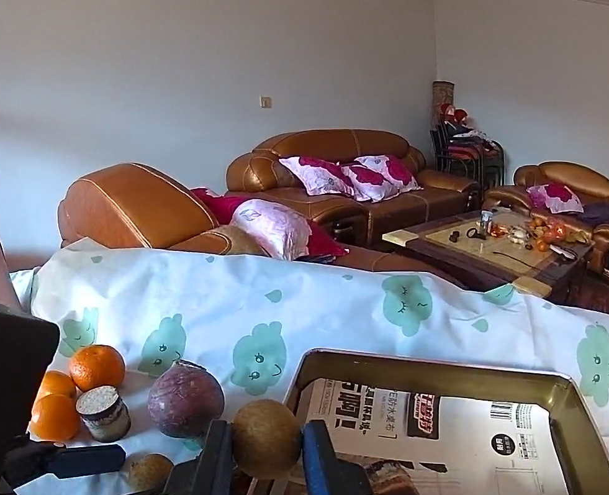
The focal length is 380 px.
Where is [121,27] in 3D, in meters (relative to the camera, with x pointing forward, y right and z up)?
(1.955, -1.081, 1.496)

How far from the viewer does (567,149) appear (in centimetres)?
328.6

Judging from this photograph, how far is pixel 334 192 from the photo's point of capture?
7.909 feet

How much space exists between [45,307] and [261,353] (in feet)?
0.82

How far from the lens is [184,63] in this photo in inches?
91.22

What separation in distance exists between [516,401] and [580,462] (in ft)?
0.23

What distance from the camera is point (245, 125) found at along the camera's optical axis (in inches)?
108.30

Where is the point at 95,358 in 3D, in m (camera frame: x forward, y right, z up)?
(0.255, -0.162, -0.080)

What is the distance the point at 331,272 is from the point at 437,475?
0.18 m

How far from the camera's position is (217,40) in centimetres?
242.8

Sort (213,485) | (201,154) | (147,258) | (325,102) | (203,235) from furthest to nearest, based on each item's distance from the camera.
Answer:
(325,102) > (201,154) > (203,235) > (147,258) > (213,485)

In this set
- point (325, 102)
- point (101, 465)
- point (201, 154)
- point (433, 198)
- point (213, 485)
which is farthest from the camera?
point (325, 102)

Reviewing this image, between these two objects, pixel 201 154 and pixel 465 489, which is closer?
pixel 465 489

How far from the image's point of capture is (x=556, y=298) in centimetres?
137.8

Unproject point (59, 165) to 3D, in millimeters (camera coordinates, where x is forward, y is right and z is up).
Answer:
(1924, -1424, 574)

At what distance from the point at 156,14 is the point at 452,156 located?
10.070 ft

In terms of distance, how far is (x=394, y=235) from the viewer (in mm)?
1736

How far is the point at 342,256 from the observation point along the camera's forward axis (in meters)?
1.61

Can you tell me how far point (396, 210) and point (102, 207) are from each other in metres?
1.83

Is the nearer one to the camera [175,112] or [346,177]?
[175,112]

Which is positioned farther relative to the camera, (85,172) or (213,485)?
(85,172)

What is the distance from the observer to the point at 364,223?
2.31 m

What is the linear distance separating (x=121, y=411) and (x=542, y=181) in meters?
4.02
